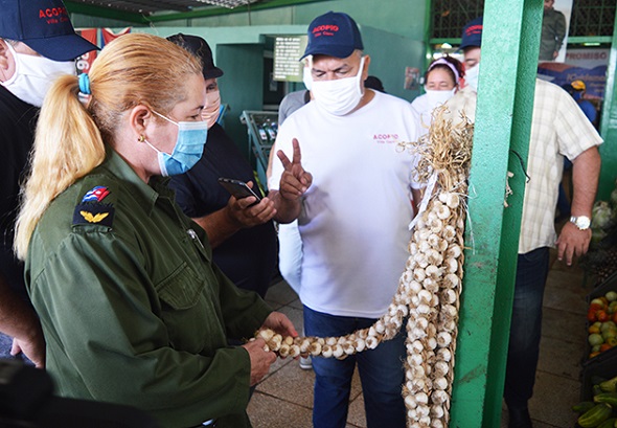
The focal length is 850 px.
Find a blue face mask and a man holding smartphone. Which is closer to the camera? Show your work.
Blue face mask: pixel (183, 147), depth ≈ 217.7 cm
Man holding smartphone: pixel (215, 203), depth ≈ 285.5 cm
Compare the depths: 217.7 < 285.5
Answer: blue face mask
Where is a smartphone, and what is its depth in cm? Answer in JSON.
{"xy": [237, 188], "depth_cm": 264.0}
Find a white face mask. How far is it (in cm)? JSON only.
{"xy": [339, 93], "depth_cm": 282.5}
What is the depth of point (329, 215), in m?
2.788
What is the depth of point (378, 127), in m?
2.774
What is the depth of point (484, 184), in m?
2.114
